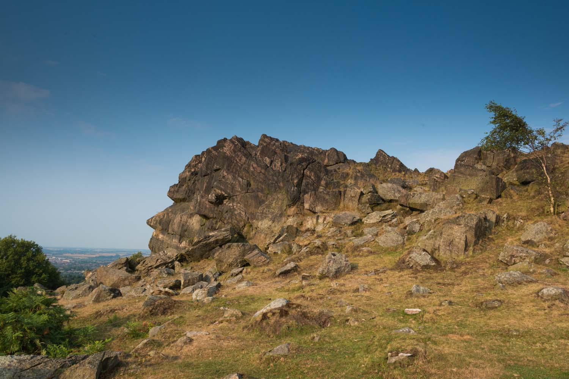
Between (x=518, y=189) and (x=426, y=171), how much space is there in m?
19.9

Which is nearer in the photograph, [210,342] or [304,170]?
[210,342]

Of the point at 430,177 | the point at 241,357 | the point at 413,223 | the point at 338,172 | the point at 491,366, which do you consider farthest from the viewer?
the point at 338,172

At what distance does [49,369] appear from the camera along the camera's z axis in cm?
945

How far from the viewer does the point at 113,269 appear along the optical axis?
3722 centimetres

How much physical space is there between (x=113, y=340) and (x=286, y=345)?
32.1ft

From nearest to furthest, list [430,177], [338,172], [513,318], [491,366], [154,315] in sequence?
[491,366] → [513,318] → [154,315] → [430,177] → [338,172]

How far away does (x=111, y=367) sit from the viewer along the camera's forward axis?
10.9 metres

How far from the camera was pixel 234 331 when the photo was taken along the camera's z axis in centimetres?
1609

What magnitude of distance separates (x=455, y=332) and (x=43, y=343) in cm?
1921

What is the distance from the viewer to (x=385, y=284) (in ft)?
74.9

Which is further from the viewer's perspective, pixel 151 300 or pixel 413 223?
pixel 413 223

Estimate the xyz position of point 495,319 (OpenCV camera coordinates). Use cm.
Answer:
(1089, 672, 1507)

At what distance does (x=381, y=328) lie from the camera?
49.3 feet

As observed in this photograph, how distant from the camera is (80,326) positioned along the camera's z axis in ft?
62.7

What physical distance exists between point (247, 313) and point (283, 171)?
34.9 m

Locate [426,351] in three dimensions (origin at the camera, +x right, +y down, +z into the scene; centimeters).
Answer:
(539, 616, 1107)

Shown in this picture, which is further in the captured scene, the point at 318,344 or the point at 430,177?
the point at 430,177

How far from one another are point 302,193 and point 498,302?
114ft

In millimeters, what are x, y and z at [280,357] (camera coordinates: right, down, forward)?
(-177, 6827, 11859)

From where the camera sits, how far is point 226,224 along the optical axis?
50.7 metres

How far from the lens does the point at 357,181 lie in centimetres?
5006

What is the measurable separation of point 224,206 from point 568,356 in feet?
152
